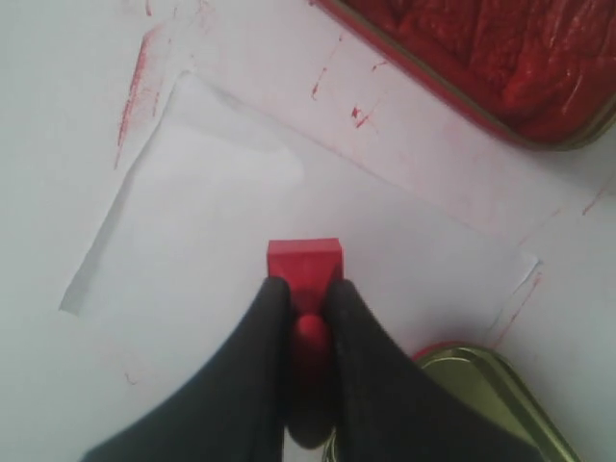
The surface at (271, 236) — depth, in mm? Digits only.
Answer: 171
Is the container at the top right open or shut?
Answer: It is open, showing its red inside.
Which is the more faraway one, the red stamp at pixel (305, 258) or the surface at (167, 30)?
Answer: surface at (167, 30)
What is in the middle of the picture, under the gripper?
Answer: It is a sheet of white paper.
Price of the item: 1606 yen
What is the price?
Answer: 1606 yen
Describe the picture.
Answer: A dark gripper holds a red object over a blank white sheet on a pale surface with red smears, with an open red-filled container at the top right and part of a metallic tin or lid at the bottom right.
